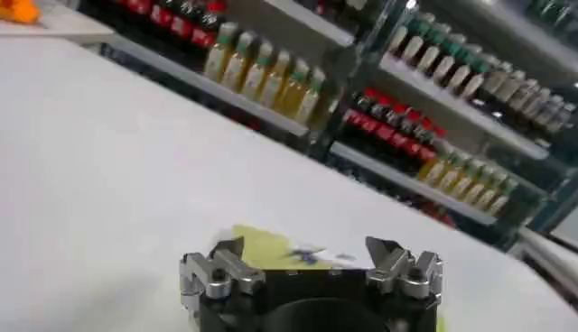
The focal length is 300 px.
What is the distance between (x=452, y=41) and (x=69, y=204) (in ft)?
4.159

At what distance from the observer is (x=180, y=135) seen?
0.450m

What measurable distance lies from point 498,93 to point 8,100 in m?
1.437

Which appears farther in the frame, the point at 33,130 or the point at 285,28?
the point at 285,28

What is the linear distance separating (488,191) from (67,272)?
152.0 cm

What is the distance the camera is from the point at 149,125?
430mm

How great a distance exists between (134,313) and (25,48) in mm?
476

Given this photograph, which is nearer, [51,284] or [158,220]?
[51,284]

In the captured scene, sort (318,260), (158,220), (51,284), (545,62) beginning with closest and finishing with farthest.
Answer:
1. (51,284)
2. (158,220)
3. (318,260)
4. (545,62)

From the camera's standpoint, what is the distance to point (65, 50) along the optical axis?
51.2 centimetres

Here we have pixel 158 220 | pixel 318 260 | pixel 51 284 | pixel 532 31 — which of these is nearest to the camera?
pixel 51 284

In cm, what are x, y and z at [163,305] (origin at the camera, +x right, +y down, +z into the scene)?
(-9.1, 9.8, 21.4)

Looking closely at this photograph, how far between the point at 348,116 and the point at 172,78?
0.721m

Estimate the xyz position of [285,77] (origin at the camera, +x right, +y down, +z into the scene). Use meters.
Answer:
(-0.015, -0.343, 1.103)

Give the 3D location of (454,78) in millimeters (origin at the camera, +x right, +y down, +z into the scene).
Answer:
(637, -354, 1143)

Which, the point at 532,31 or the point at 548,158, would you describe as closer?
the point at 532,31

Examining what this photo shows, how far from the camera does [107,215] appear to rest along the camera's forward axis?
0.845ft

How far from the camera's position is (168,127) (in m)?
0.453

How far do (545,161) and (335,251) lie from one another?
54.78 inches

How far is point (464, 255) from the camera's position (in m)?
0.607

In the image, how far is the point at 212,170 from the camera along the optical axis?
0.410 m

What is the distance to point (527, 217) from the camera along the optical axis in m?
1.257

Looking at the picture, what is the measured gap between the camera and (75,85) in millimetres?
425
